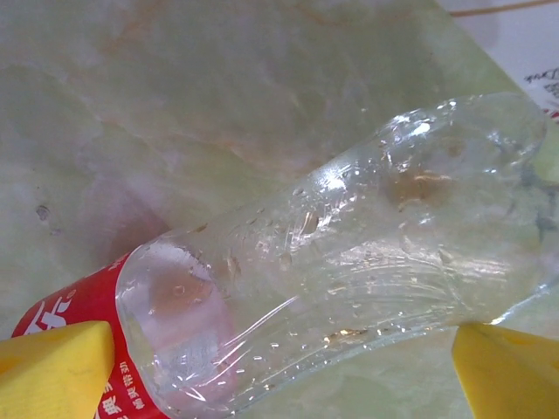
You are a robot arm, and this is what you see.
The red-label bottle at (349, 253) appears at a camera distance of 0.125 metres.
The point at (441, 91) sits 0.112 metres from the camera.
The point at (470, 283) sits 0.124 metres from the camera.
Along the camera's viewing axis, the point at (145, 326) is 0.096 metres out.
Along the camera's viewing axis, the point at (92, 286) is 0.104 metres out.
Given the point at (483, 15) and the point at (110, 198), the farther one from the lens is the point at (110, 198).
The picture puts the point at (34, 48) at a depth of 0.115 metres.
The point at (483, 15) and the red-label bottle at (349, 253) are 0.086 metres apart.
